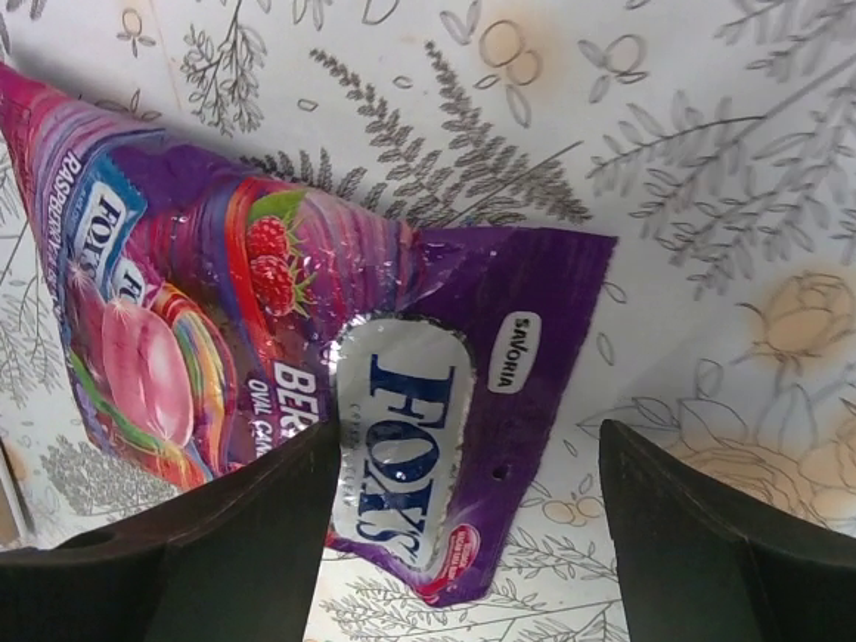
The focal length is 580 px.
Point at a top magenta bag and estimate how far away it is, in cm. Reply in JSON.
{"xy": [238, 309], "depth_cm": 13.4}
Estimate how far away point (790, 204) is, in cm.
11.2
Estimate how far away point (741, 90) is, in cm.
10.5
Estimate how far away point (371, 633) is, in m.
0.25
